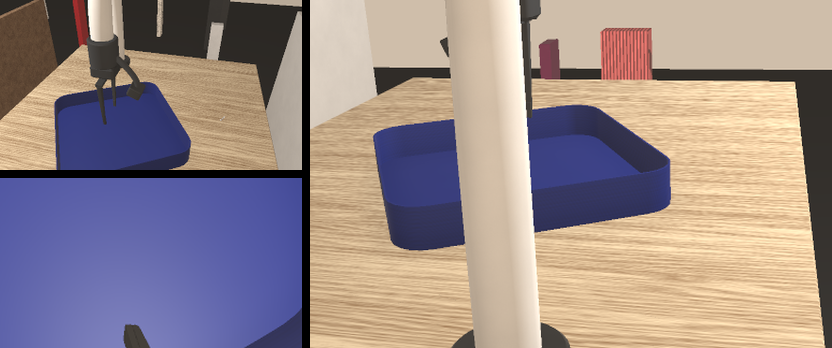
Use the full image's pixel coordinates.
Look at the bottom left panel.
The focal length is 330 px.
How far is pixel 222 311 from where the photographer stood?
0.21 meters

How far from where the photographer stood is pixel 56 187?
14.9cm

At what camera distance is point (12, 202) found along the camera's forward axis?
0.15 m

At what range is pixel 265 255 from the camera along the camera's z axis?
19.8 centimetres

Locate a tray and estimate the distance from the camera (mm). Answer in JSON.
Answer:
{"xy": [39, 226], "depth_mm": 156}

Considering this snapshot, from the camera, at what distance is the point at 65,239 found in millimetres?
162

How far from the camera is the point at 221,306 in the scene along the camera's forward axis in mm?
207

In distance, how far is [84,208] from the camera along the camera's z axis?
158 mm

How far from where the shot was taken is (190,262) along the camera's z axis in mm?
186
